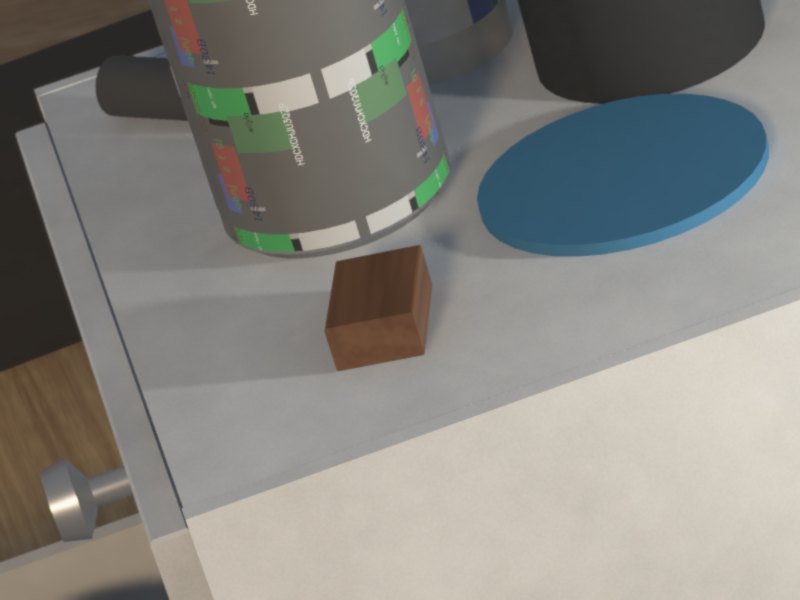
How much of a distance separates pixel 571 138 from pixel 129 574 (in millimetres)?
312

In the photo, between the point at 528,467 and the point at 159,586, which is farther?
the point at 159,586

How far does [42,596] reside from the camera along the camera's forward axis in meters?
1.21

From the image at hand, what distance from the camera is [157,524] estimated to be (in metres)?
0.88

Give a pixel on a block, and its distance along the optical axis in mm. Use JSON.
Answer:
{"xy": [379, 308], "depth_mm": 909}

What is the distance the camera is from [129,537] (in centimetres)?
120.6

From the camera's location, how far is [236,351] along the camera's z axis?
93.9cm

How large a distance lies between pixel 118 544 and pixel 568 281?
337mm

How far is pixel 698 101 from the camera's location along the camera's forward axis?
0.99m

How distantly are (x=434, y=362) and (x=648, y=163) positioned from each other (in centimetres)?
10.7

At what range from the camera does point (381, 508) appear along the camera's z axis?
0.88m

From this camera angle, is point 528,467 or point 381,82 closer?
point 528,467

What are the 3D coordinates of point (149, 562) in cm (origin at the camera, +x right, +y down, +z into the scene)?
(-9.5, 10.0, 121.3)

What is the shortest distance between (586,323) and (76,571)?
14.39 inches

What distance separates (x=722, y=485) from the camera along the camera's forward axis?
90.1cm

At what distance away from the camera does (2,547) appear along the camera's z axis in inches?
56.55

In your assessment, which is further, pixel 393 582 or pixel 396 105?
pixel 396 105

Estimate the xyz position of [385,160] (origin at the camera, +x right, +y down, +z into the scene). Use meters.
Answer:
(-0.004, -0.042, 0.963)
